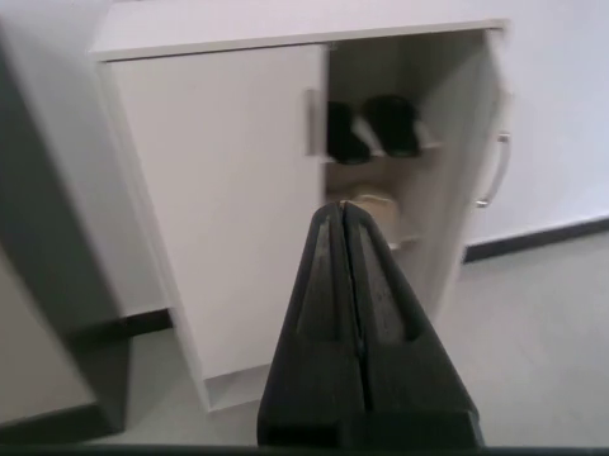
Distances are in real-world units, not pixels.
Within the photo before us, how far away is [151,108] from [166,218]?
0.517ft

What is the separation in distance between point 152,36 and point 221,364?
595mm

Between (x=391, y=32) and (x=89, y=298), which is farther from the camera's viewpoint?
(x=89, y=298)

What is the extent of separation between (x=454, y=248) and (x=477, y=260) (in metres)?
0.56

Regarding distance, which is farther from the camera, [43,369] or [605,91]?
[605,91]

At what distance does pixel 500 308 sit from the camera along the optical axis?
3.719 ft

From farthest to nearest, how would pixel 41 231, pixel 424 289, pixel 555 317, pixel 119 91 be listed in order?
pixel 555 317 → pixel 424 289 → pixel 41 231 → pixel 119 91

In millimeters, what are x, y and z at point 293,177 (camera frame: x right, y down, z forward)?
(-16, -70, 594)

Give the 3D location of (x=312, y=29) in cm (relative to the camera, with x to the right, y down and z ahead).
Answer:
(0.9, -23.3, 49.9)

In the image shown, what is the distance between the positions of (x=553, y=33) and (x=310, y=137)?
2.296 ft

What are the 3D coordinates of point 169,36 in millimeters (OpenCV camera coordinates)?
(-153, -217, 479)

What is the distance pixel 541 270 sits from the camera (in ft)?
4.02

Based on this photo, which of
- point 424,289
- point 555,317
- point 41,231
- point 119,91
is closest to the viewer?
point 119,91

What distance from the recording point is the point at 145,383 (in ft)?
3.25

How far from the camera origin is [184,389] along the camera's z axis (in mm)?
981

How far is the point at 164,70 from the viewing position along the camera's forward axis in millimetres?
466

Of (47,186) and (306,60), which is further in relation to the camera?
(47,186)

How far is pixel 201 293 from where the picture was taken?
2.258ft

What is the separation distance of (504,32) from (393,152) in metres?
0.23

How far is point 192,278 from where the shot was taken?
0.66 metres

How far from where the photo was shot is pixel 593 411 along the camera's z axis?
0.96m

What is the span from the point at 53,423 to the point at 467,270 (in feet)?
3.51

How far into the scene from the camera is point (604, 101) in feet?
3.49
